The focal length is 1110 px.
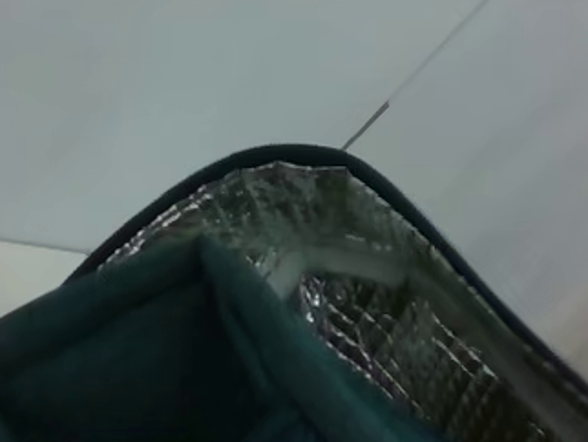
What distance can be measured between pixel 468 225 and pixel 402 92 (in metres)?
0.29

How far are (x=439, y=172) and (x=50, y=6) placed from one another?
1.402 ft

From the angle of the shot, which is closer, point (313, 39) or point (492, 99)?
point (313, 39)

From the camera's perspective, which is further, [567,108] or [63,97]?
[567,108]

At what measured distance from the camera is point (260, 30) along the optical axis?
0.52 meters

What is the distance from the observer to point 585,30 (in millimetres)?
750

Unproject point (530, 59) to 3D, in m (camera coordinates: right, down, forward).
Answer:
(0.150, -0.104, 0.733)

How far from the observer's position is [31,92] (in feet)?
1.46

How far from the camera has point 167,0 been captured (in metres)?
0.46

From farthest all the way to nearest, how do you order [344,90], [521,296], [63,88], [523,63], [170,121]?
[521,296]
[523,63]
[344,90]
[170,121]
[63,88]

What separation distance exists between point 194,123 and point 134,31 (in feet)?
0.30

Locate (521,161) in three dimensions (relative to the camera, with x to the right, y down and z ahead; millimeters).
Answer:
(173, -46, 877)

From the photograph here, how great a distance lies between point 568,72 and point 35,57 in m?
0.46

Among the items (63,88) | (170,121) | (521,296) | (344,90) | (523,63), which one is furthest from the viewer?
(521,296)

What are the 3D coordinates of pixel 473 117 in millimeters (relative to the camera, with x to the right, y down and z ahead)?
(118, -68, 752)

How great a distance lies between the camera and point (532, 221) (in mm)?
1025

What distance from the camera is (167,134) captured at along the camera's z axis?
535mm

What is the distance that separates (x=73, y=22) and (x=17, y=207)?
10.9 centimetres

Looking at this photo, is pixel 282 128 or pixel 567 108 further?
pixel 567 108

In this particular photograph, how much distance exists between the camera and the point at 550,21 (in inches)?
27.84

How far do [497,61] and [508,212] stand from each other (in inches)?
10.79

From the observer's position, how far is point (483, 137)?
791 mm

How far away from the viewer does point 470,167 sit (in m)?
0.82
